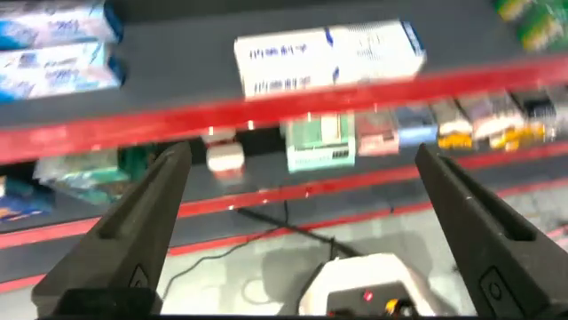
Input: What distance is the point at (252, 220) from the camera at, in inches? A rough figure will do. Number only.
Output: 42
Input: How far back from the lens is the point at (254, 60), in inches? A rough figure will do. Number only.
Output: 12
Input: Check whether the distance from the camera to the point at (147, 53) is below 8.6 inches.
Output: No.
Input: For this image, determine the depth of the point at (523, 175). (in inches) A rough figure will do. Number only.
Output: 48
